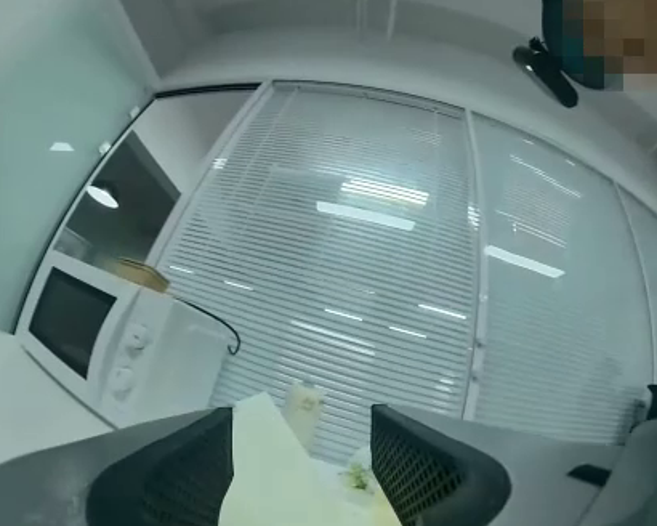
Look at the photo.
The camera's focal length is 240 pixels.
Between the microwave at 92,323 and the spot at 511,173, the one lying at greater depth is the spot at 511,173.
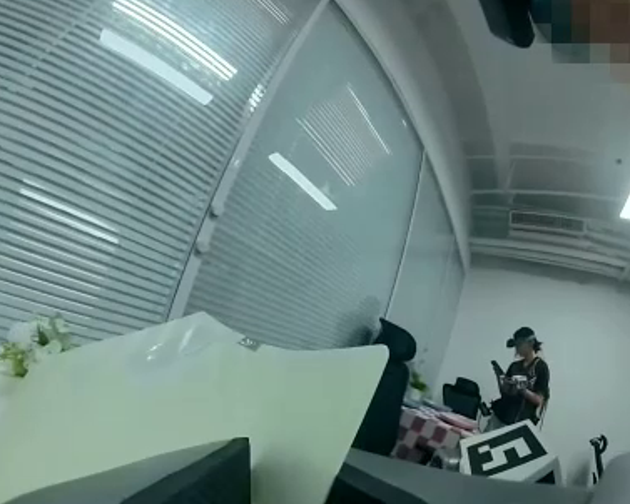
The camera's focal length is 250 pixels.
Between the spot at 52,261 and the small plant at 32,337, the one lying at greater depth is the spot at 52,261.
